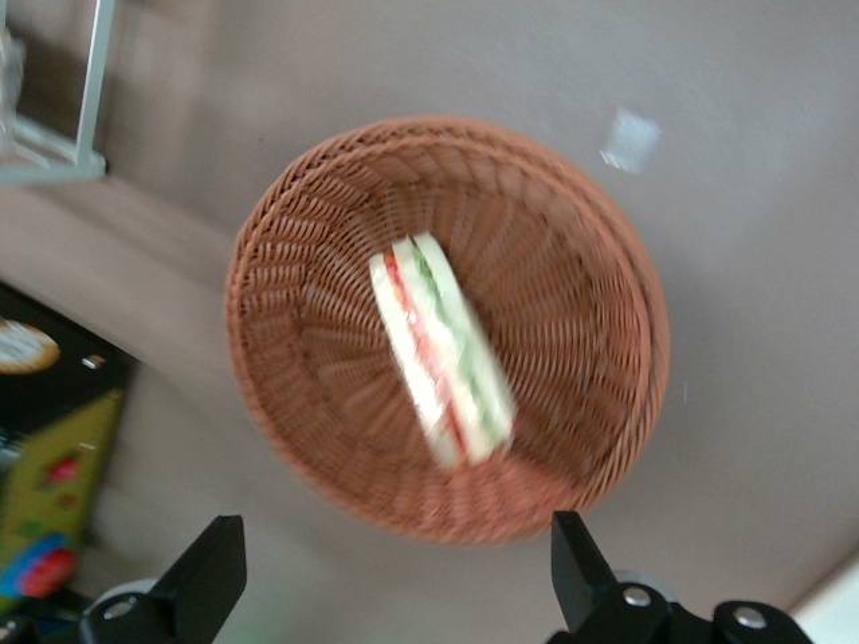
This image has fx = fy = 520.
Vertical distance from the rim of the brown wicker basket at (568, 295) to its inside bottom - 5.2 centimeters
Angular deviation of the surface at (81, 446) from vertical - 4°
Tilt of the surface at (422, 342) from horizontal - 22°
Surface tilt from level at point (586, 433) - 57°
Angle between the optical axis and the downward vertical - 23°
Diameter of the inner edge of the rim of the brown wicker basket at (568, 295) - 27.2 centimeters
